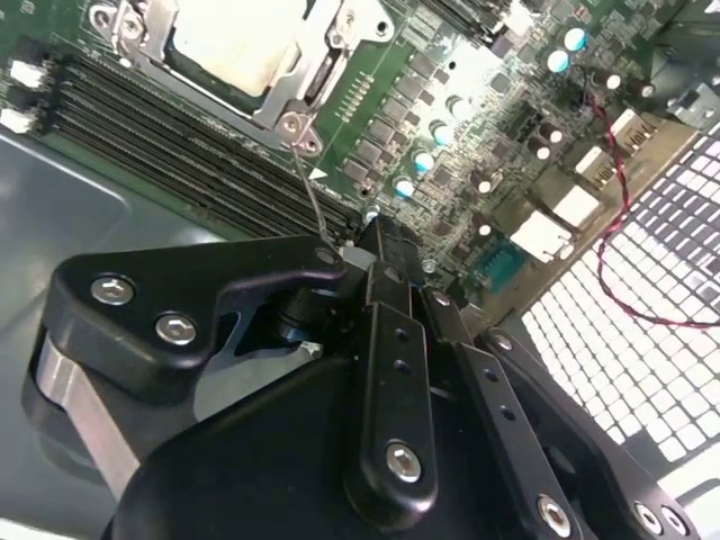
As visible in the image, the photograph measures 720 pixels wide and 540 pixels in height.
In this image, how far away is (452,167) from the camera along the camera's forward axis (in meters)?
0.20

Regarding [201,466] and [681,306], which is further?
[681,306]

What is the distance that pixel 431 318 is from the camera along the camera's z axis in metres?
0.11

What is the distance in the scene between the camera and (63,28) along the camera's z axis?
0.17m

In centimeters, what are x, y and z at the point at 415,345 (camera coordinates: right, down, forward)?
(1.2, 1.6, 9.1)

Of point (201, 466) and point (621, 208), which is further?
point (621, 208)

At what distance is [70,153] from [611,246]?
234 mm

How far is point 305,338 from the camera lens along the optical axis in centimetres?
10.8

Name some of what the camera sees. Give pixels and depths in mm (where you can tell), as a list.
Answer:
- thin wire locking lever (306, 182)
- cpu cover (287, 104): 185 mm

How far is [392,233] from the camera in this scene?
151 mm

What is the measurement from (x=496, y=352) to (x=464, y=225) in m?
0.12

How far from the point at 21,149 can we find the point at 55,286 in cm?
16.5

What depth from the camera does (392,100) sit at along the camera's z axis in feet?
0.60

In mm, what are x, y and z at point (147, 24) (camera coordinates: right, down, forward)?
(-80, -93, 167)

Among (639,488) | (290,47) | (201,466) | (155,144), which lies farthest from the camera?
(155,144)

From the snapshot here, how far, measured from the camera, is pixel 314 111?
0.19 metres

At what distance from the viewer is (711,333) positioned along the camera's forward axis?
0.13 m

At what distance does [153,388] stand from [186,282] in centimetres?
2.0
